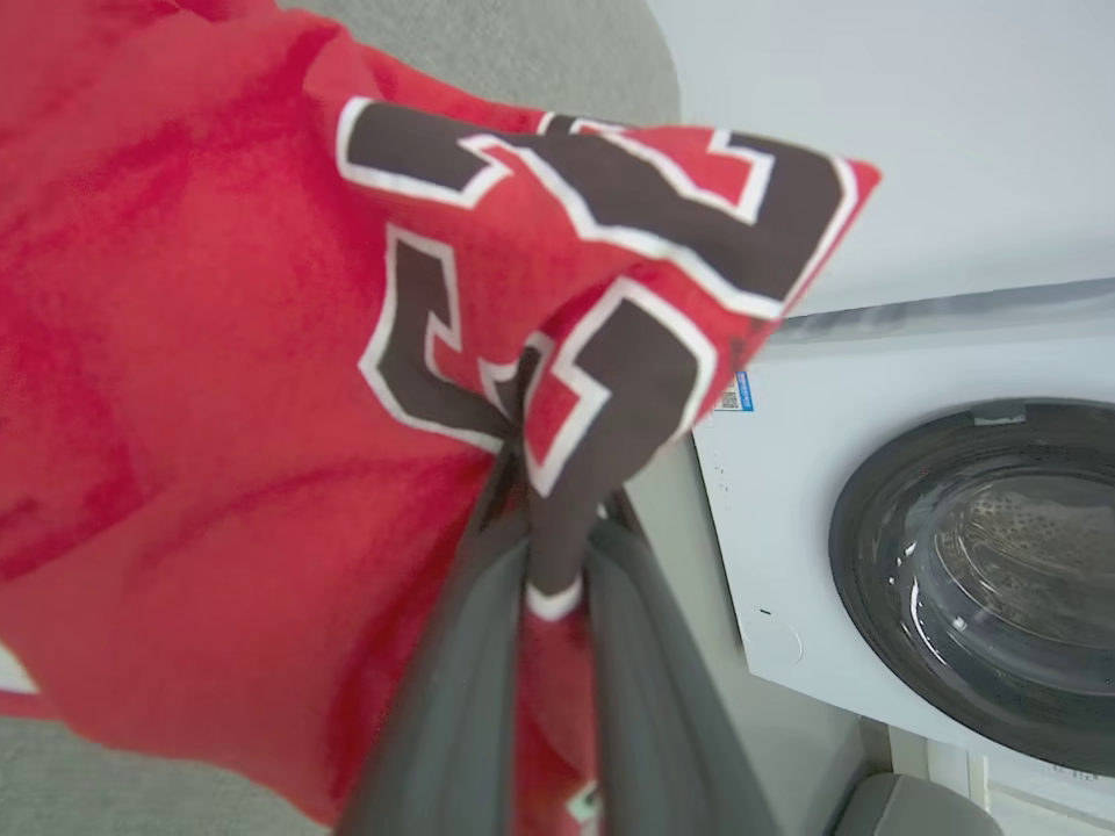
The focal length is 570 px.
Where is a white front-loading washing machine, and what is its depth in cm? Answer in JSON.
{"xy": [1034, 579], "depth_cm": 65.9}
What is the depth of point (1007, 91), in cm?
47.5
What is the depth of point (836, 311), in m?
0.838
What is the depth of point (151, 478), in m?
0.109
